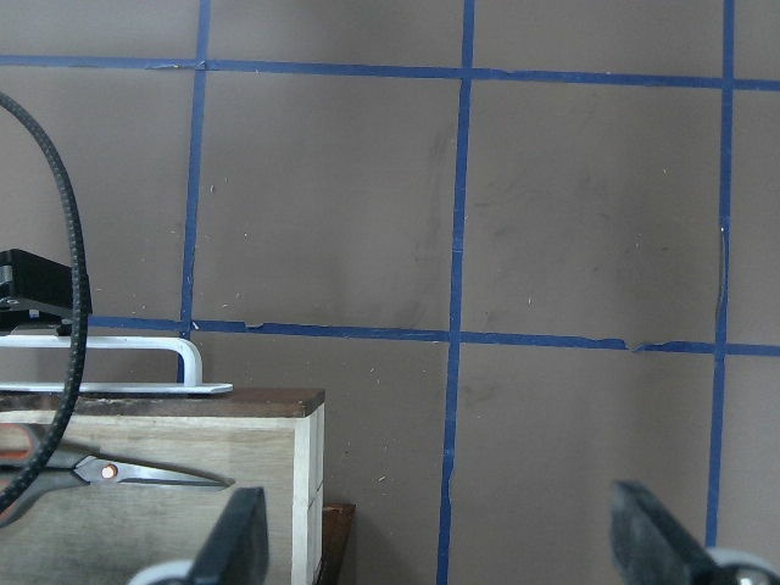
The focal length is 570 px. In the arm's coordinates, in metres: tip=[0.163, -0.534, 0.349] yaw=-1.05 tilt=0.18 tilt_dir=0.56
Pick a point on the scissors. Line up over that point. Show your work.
Scissors: pixel (74, 466)
Spot straight below the gripper: (413, 388)
Error right in the image ≈ -0.226 m
Error up in the image ≈ -0.034 m
Image right, in the arm's axes = (cos(yaw), sin(yaw)) = (cos(-1.05), sin(-1.05)) = (0.498, -0.867)
Image up, in the arm's axes = (-sin(yaw), cos(yaw)) = (0.867, 0.498)
Move = error right * image right + error up * image up = -0.226 * (0.498, -0.867) + (-0.034) * (0.867, 0.498) = (-0.142, 0.179) m
Goal = tip + move = (0.163, -0.534) + (-0.142, 0.179) = (0.021, -0.355) m
Distance to move = sqrt((-0.142)^2 + 0.179^2) = 0.228 m
Lined up before moving (within 0.02 m)? 0.228 >= 0.02, so no
